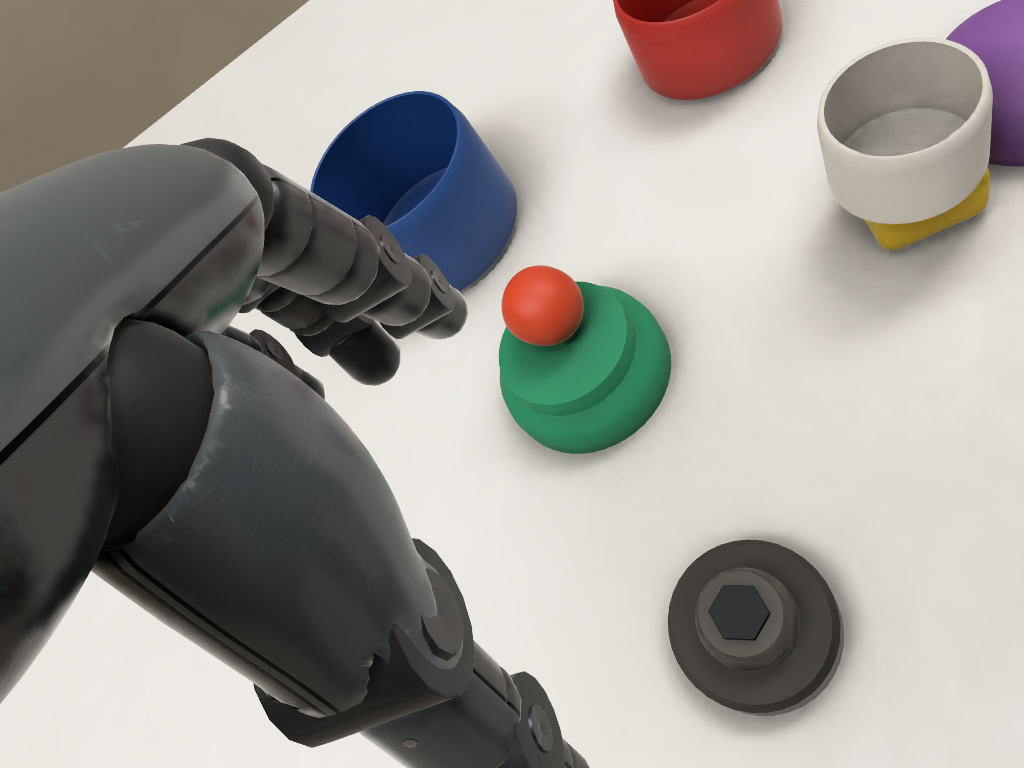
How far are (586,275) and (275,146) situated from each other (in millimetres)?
372

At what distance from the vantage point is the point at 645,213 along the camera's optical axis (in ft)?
1.659

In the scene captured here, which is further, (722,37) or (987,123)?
(722,37)

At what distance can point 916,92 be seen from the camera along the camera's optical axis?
398 millimetres

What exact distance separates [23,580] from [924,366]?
1.330 ft

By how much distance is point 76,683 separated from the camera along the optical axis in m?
0.552

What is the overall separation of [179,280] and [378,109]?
1.607ft

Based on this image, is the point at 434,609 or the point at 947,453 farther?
the point at 947,453

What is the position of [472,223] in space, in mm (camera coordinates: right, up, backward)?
(-25, 102, -511)

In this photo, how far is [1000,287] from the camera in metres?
0.390

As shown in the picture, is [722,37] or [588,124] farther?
[588,124]

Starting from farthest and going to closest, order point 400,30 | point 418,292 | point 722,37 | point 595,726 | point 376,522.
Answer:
point 400,30 → point 722,37 → point 595,726 → point 418,292 → point 376,522

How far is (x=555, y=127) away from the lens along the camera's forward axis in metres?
0.575

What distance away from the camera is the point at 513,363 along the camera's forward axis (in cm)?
44.8

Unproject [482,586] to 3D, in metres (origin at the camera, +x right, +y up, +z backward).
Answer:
(-0.016, -0.112, -0.445)

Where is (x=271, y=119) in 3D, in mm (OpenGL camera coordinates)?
(-224, 247, -749)

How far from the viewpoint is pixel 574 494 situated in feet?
1.458

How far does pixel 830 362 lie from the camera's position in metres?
0.411

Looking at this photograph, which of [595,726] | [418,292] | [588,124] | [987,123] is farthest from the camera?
[588,124]

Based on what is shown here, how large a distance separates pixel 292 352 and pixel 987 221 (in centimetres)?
45.1

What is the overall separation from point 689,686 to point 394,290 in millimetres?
281

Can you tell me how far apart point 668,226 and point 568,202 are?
0.078m

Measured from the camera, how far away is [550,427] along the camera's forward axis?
44.1 cm
